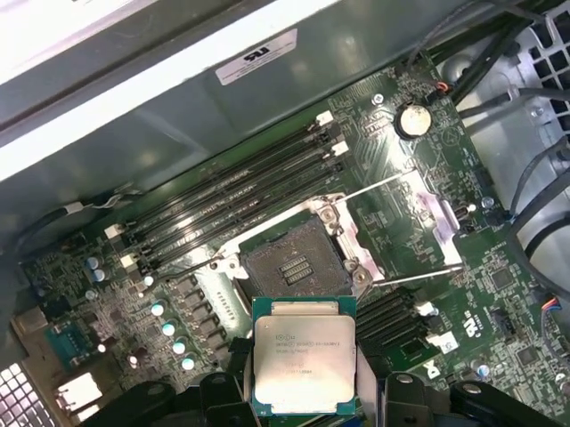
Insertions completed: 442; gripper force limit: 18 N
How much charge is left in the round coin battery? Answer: I can't tell from a photo how much charge the battery has left.
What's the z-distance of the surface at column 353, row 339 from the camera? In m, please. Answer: 0.143 m.
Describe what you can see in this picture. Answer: A black gripper holds a square processor with a silver metal lid above a green circuit board inside a metal computer case. The processor socket on the board is open and empty, with memory slots on either side of it. Cables run along the right side of the case, and a round coin battery sits near the top right of the board.
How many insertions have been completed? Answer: 442 insertions have been completed.
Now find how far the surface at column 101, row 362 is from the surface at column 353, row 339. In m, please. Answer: 0.171 m.
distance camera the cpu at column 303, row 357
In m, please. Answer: 0.143 m.
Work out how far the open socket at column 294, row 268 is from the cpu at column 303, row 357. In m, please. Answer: 0.093 m.
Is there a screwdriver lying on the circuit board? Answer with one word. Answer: No
